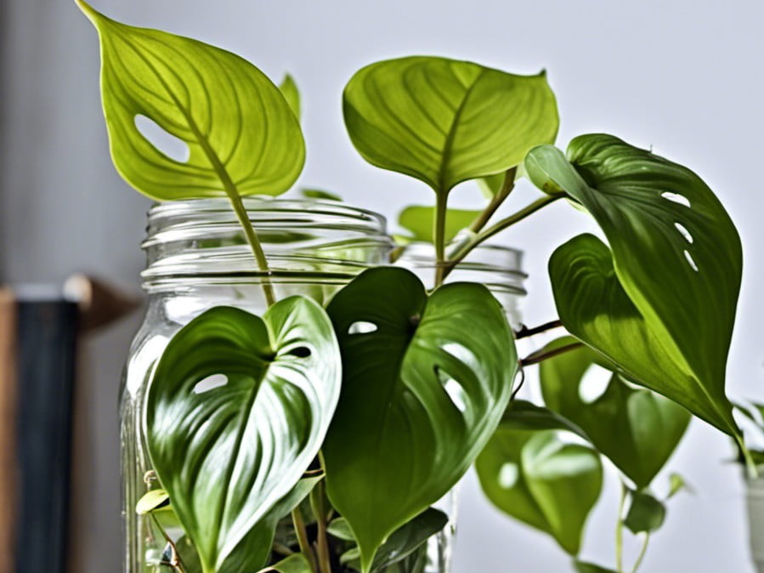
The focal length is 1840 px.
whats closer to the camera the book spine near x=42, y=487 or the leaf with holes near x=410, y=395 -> the leaf with holes
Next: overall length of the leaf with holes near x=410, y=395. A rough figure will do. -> 81 mm
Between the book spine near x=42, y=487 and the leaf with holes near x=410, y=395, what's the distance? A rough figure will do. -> 327 mm
